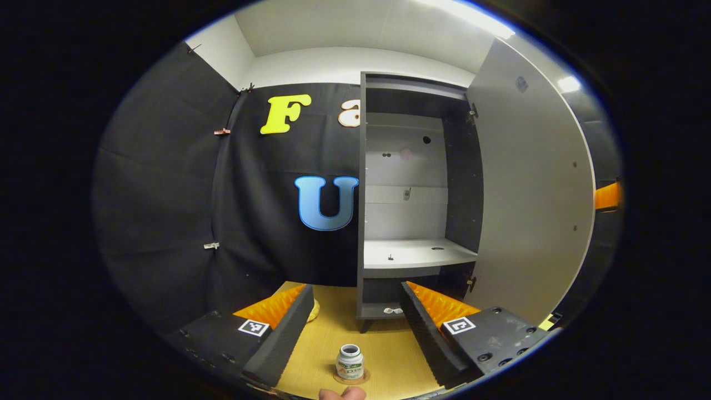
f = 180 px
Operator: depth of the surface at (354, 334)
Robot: 434mm.
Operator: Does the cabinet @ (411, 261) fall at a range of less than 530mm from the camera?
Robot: Yes.
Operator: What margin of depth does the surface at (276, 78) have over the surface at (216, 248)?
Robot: 162mm.
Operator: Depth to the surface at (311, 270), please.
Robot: 828mm.
